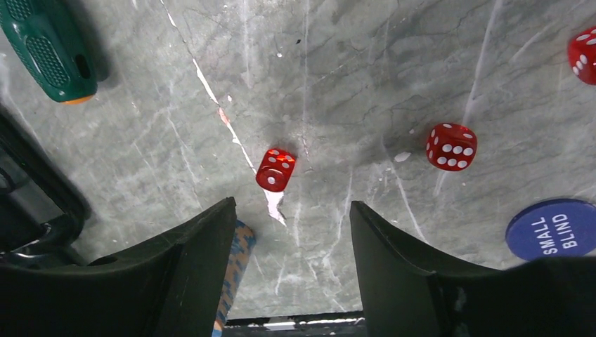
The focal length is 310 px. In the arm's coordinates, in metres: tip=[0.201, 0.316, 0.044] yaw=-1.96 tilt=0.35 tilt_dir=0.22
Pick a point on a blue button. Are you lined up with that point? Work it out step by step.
Blue button: pixel (552, 228)
Where the gripper would land: (306, 167)
Gap right in the picture ≈ 0.140 m
Gap up in the picture ≈ -0.025 m
Picture right, in the arm's axes = (cos(yaw), sin(yaw)) = (cos(-1.96), sin(-1.96)) = (-0.379, -0.925)
Picture up, in the arm's axes = (-sin(yaw), cos(yaw)) = (0.925, -0.379)
Move = gap right × picture right + gap up × picture up = 0.140 × (-0.379, -0.925) + (-0.025) × (0.925, -0.379) = (-0.076, -0.120) m
Target = tip + move = (0.201, 0.316) + (-0.076, -0.120) = (0.125, 0.196) m
Distance to move = √((-0.076)² + (-0.120)²) = 0.142 m
Lined up (within 0.02 m)? 0.142 ≥ 0.02, so no
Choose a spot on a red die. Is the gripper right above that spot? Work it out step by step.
Red die: pixel (275, 169)
Where the gripper would land: (306, 167)
Gap right in the picture ≈ -0.013 m
Gap up in the picture ≈ 0.008 m
Picture right, in the arm's axes = (cos(yaw), sin(yaw)) = (cos(-1.96), sin(-1.96)) = (-0.379, -0.925)
Picture up, in the arm's axes = (-sin(yaw), cos(yaw)) = (0.925, -0.379)
Move = gap right × picture right + gap up × picture up = -0.013 × (-0.379, -0.925) + 0.008 × (0.925, -0.379) = (0.012, 0.009) m
Target = tip + move = (0.201, 0.316) + (0.012, 0.009) = (0.213, 0.325) m
Distance to move = √(0.012² + 0.009²) = 0.015 m
Lined up (within 0.02 m)? 0.015 < 0.02, so yes
